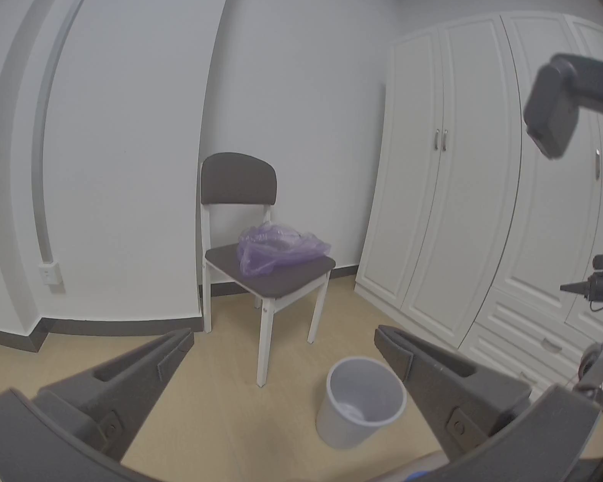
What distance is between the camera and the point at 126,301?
0.61 metres

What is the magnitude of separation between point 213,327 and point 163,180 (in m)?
0.71

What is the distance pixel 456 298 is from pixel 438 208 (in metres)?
0.45

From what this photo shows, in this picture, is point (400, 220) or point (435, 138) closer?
point (435, 138)

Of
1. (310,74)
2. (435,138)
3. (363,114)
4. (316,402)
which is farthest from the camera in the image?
(363,114)

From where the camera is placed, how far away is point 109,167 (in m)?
0.46

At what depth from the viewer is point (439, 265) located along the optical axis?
0.92 m

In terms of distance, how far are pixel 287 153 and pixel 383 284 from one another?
3.271 ft

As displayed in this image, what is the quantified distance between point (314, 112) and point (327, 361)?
1.34 metres

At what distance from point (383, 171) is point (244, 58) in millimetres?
1040

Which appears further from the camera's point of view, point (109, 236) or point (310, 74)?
point (310, 74)

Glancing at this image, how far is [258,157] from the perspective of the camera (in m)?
1.00

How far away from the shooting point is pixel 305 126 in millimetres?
1082

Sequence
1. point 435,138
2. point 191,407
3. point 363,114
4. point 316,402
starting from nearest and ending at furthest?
1. point 191,407
2. point 316,402
3. point 435,138
4. point 363,114

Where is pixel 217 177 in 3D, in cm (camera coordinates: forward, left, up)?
(66.3, 30.5, 23.3)

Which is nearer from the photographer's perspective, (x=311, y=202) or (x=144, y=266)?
(x=144, y=266)

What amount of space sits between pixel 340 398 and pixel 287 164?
45.16 inches

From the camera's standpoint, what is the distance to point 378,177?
120.9 centimetres

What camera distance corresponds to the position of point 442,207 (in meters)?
0.89

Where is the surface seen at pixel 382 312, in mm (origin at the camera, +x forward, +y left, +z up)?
(1229, -538, -467)

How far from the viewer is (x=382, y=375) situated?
53.4cm

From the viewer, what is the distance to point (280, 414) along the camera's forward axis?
1.760ft

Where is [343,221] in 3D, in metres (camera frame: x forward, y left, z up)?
(1.471, -0.317, 0.141)
